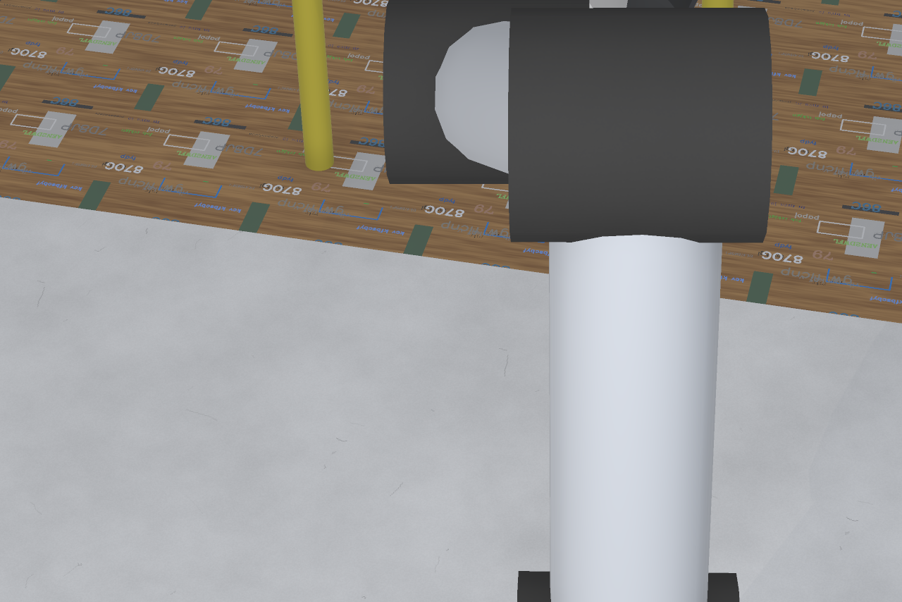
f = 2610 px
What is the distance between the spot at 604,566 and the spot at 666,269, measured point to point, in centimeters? 12.1 centimetres
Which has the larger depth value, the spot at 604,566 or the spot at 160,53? the spot at 160,53
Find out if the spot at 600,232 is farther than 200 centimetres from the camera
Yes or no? no
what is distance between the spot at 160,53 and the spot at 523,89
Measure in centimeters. 194.8 centimetres
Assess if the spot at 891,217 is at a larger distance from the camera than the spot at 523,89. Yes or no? yes
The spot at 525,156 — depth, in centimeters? 77.0 centimetres
